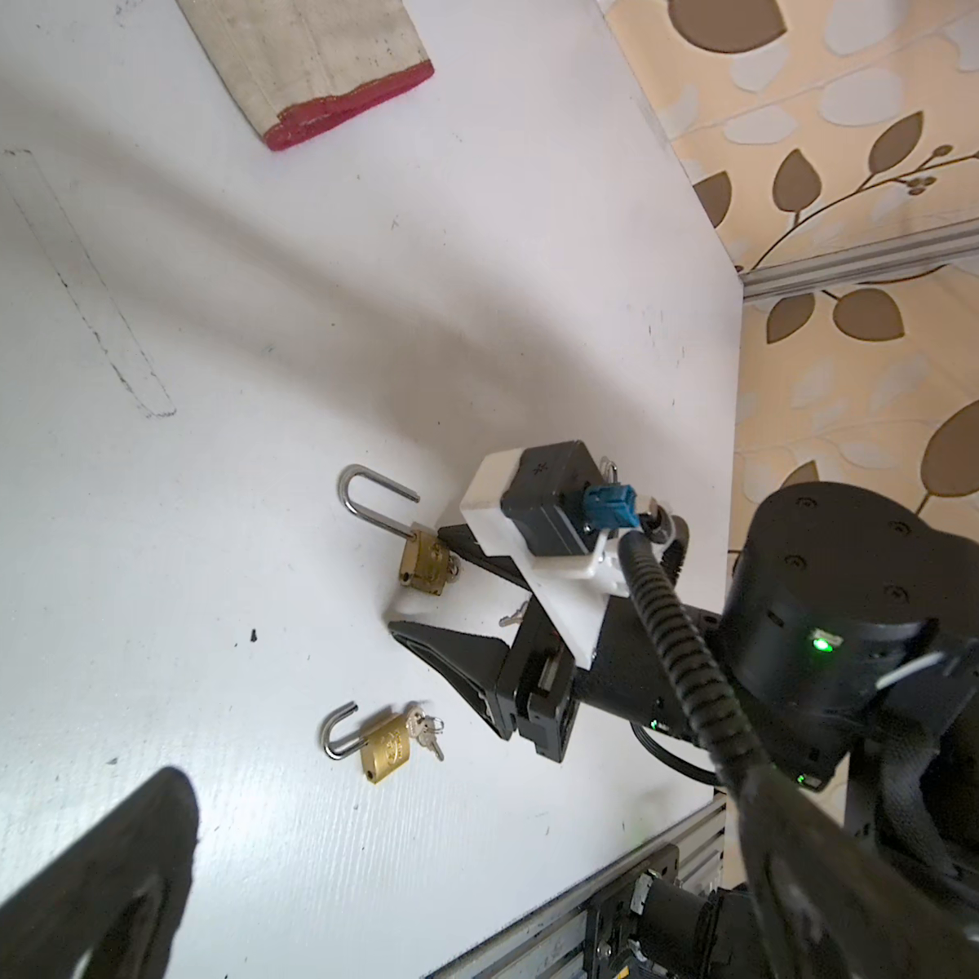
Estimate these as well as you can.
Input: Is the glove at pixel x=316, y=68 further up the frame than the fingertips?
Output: yes
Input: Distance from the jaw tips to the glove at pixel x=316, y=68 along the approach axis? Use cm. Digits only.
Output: 24.7
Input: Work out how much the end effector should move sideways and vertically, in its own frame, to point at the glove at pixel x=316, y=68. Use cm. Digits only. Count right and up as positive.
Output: (-6.8, 13.8)
